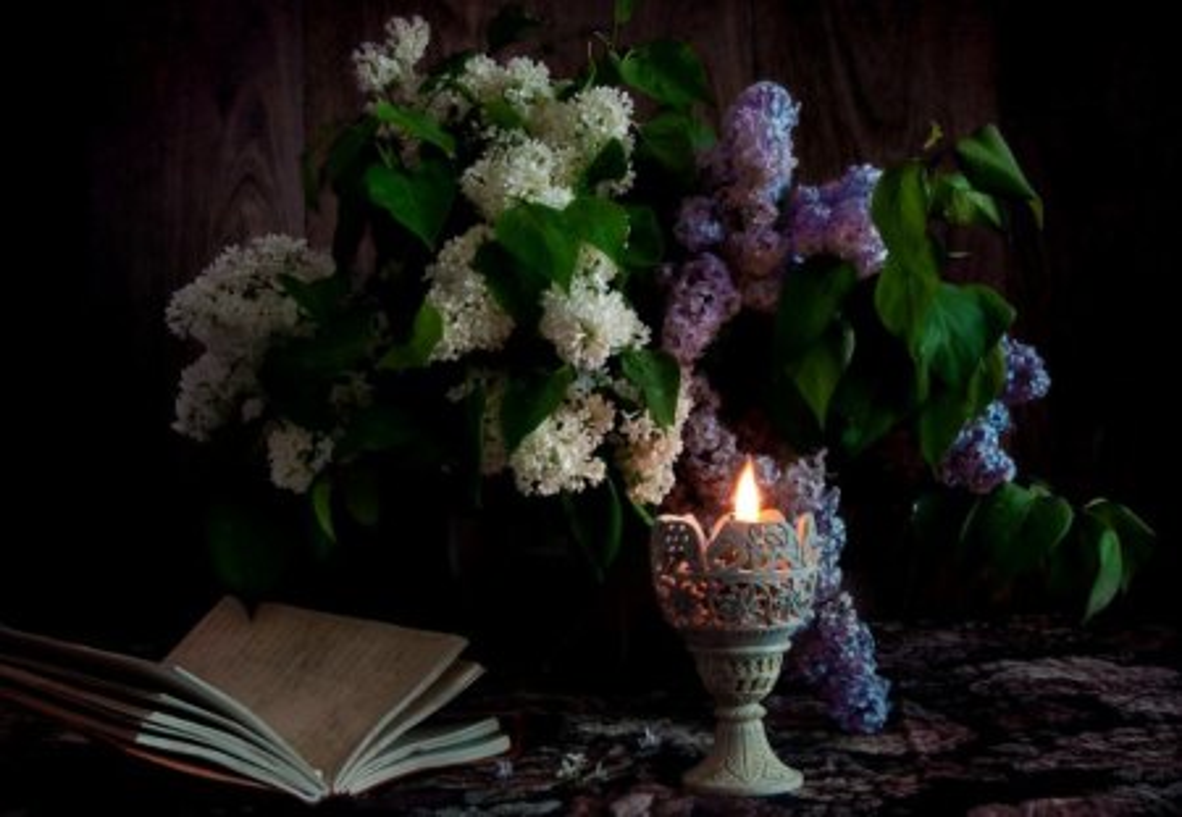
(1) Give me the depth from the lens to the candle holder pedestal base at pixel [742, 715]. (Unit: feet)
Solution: It's 4.3 ft away.
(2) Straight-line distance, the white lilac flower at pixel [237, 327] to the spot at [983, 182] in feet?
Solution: 1.4 ft
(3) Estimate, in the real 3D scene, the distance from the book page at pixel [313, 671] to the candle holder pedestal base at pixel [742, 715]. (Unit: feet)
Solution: I get 0.8 ft.
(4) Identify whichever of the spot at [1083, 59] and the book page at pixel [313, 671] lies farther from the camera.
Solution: The spot at [1083, 59] is farther.
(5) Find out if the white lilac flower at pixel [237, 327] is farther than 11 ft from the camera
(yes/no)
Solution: no
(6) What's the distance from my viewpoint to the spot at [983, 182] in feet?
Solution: I'd say 4.6 ft.
